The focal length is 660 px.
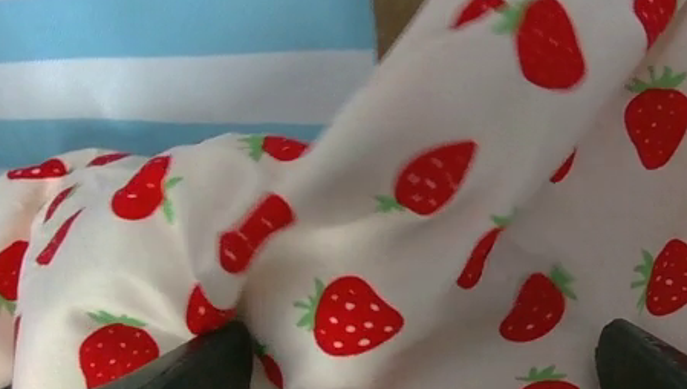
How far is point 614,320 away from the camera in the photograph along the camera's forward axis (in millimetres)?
132

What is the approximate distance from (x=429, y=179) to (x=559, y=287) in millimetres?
41

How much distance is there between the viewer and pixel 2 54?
236 mm

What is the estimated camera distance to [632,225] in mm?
132

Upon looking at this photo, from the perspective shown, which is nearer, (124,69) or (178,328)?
(178,328)

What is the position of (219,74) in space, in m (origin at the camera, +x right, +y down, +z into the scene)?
(-0.033, -0.032, 0.188)

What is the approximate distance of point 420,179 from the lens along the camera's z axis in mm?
116

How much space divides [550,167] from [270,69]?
85mm

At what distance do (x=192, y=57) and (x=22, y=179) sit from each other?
0.061m

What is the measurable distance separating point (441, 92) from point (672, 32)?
0.058 meters

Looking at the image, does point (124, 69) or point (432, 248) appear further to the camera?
point (124, 69)

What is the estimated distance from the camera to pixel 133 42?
7.97 inches

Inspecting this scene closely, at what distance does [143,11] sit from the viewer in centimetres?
19.6

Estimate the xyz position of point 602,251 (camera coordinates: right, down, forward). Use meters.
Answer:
(0.054, 0.012, 0.133)

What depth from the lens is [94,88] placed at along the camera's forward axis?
21.9 cm

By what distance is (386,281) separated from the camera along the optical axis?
11.9 cm

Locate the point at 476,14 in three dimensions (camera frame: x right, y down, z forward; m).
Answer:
(0.024, -0.031, 0.116)

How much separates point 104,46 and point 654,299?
0.169 meters

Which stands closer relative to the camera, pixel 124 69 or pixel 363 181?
pixel 363 181

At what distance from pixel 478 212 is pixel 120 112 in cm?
13.8

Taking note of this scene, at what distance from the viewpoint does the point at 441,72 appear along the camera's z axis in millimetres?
113
